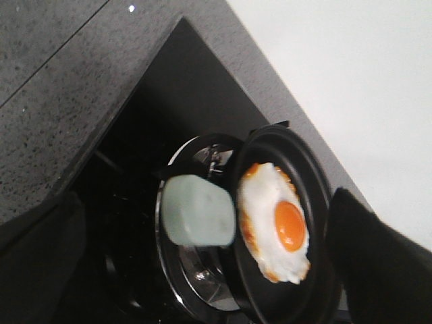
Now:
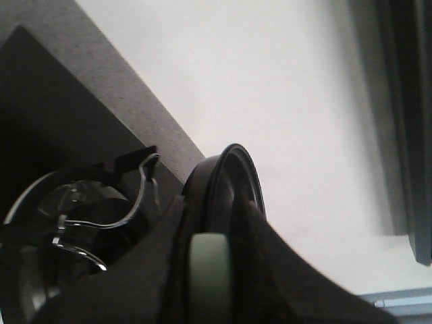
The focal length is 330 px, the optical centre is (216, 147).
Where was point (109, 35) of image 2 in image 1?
[247, 25]
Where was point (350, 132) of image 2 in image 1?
out of view
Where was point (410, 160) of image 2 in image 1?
out of view
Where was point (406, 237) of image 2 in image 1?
out of view
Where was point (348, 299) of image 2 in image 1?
on the gripper
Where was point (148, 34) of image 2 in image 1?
[283, 21]
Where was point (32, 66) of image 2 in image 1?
[191, 50]
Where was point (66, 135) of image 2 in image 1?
[212, 108]
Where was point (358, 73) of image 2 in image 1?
out of view
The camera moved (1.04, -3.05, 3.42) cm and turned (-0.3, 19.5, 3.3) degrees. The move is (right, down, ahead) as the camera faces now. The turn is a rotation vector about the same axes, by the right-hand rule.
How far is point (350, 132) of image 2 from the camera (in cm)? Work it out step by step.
In image 1: out of view, so can't triangulate
Depth by eye ≈ 53.2 cm
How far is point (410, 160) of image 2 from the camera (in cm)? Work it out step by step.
In image 1: out of view, so can't triangulate
Depth by eye ≈ 49.9 cm
